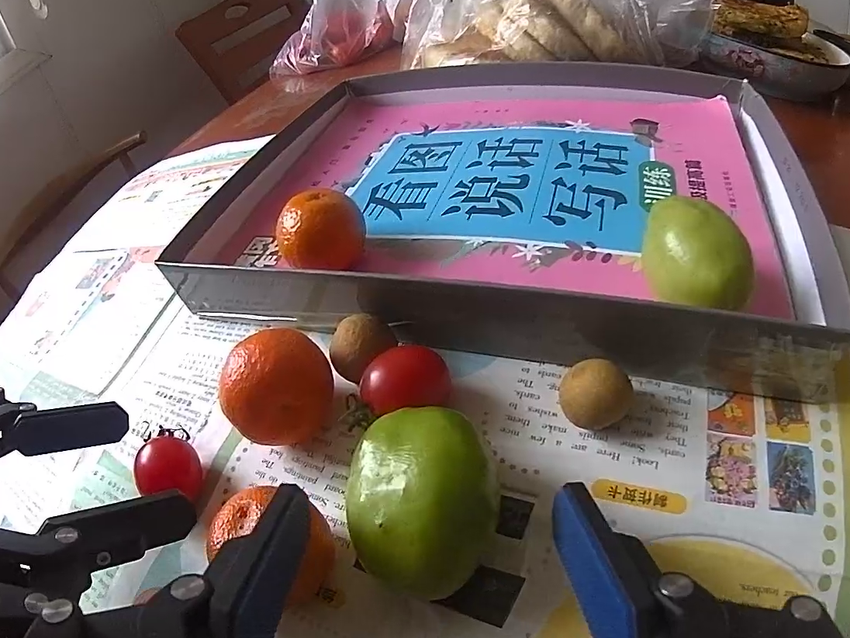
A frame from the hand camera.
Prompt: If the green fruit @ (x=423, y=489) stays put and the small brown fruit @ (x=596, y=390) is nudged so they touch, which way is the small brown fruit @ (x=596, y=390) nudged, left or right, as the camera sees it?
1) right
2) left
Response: 2

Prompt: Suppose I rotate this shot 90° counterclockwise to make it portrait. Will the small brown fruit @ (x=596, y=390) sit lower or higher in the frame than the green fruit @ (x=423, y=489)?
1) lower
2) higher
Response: 2

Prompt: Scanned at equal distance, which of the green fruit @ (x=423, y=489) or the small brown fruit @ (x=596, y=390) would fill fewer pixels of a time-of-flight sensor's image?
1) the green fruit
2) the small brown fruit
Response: 2

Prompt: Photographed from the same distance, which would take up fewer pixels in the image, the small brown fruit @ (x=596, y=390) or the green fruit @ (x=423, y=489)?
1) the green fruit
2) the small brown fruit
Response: 2

